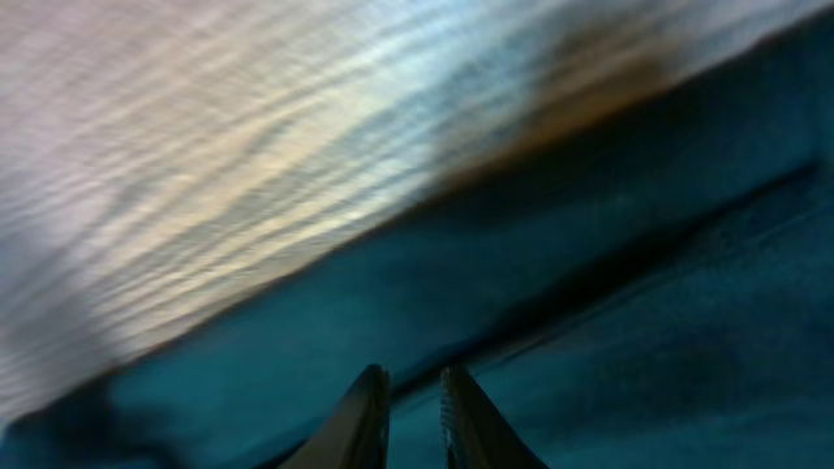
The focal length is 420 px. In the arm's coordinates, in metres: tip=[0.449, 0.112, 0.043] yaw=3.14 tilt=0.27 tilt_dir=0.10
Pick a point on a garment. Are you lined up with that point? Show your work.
Garment: pixel (665, 375)
Spot straight below the gripper: (451, 280)
Offset right in the picture ≈ 0.067 m
Offset up in the picture ≈ -0.022 m
Picture right, in the arm's axes = (cos(yaw), sin(yaw)) = (cos(3.14), sin(3.14)) = (-1.000, 0.002)
Picture up, in the arm's axes = (-sin(yaw), cos(yaw)) = (-0.002, -1.000)
Move = offset right * picture right + offset up * picture up = 0.067 * (-1.000, 0.002) + (-0.022) * (-0.002, -1.000) = (-0.067, 0.022) m
Target = tip + move = (0.449, 0.112) + (-0.067, 0.022) = (0.382, 0.134) m
Length of the move = sqrt((-0.067)^2 + 0.022^2) = 0.071 m
Lined up (within 0.02 m)? 0.071 >= 0.02, so no
